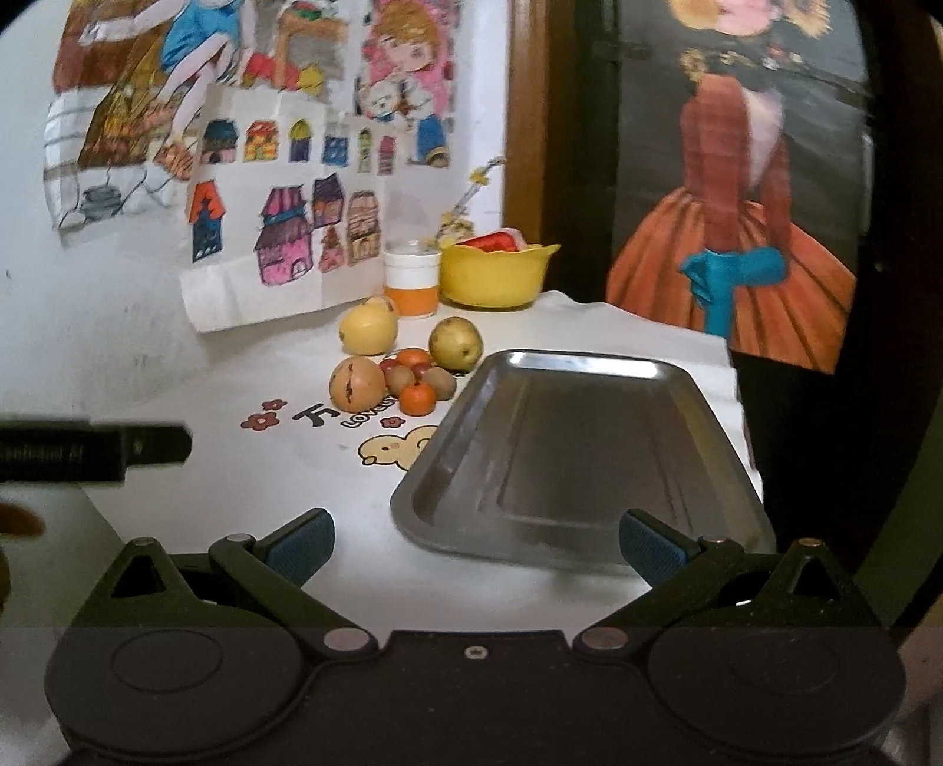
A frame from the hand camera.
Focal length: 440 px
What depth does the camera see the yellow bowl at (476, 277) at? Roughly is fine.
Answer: About 62 cm.
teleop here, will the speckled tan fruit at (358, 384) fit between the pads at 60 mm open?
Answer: yes
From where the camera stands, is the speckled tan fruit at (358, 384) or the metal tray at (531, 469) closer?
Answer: The metal tray, by the look of it.
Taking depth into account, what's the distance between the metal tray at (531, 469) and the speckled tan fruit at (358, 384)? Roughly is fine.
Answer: 14 cm
